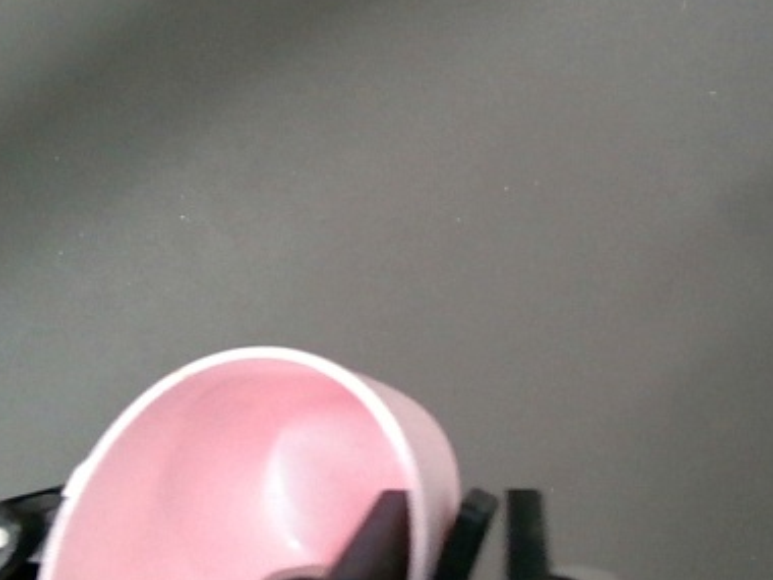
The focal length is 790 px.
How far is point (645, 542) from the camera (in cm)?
62.5
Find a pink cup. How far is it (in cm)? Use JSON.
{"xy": [241, 471], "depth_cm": 19.7}
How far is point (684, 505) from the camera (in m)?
0.619
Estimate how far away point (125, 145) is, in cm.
59.2
